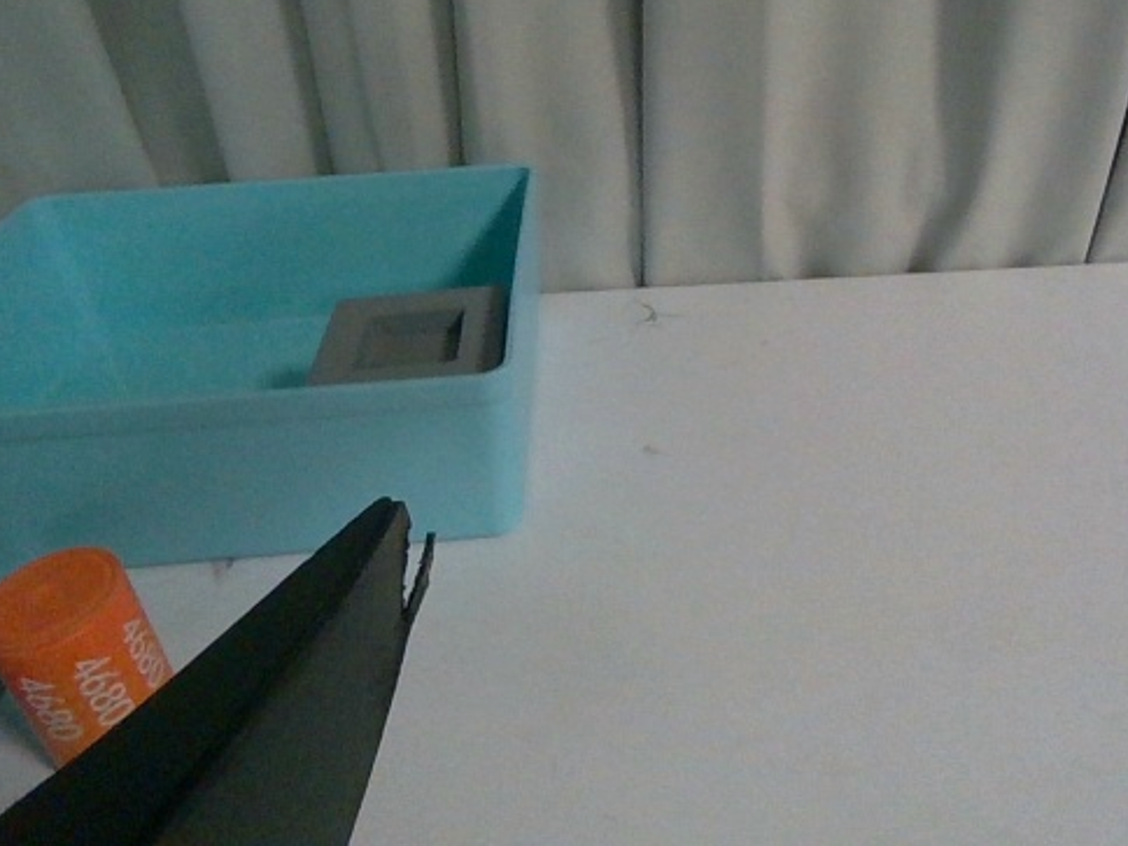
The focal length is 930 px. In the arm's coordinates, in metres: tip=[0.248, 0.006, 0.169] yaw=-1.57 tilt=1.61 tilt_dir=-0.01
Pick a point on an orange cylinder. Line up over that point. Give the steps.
Orange cylinder: pixel (61, 630)
Spot straight below the gripper: below the image
Error right in the image ~ -0.228 m
Error up in the image ~ 0.153 m
Image right, in the arm's axes = (cos(yaw), sin(yaw)) = (cos(-1.57), sin(-1.57)) = (0.001, -1.000)
Image up, in the arm's axes = (-sin(yaw), cos(yaw)) = (1.000, 0.001)
Move = error right * image right + error up * image up = -0.228 * (0.001, -1.000) + 0.153 * (1.000, 0.001) = (0.153, 0.228) m
Target = tip + move = (0.248, 0.006) + (0.153, 0.228) = (0.401, 0.234) m
Length of the move = sqrt(0.153**2 + 0.228**2) = 0.275 m
Already lined up (within 0.02 m)? 0.275 >= 0.02, so no
